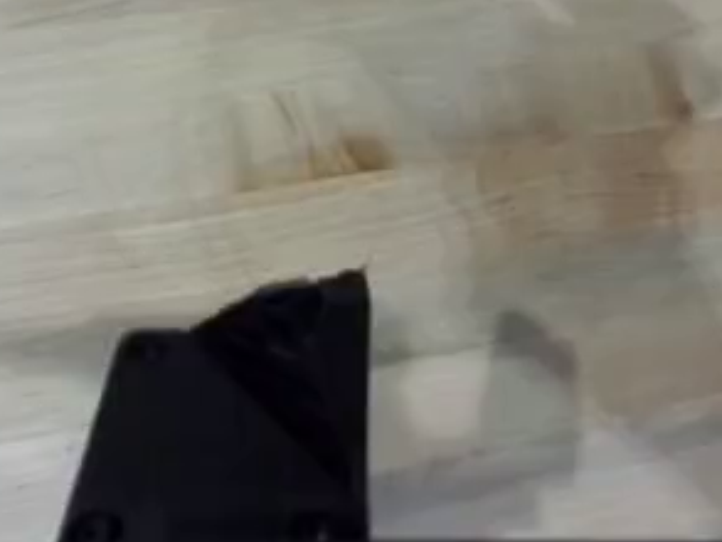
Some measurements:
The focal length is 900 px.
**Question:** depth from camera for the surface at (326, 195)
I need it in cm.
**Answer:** The surface at (326, 195) sits about 42.1 centimeters away.

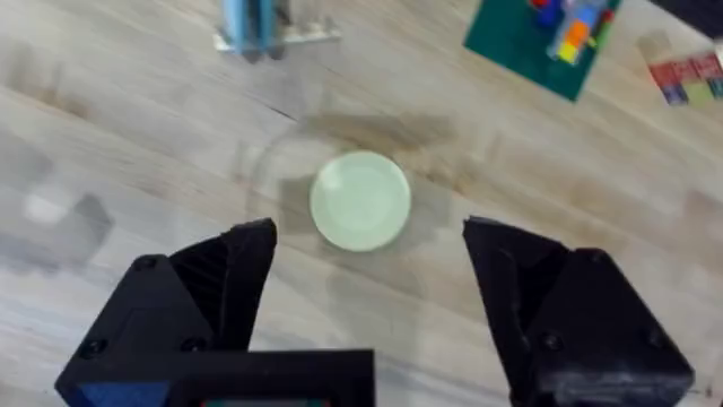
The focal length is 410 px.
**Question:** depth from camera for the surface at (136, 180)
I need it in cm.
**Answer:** The surface at (136, 180) sits about 43.2 centimeters away.

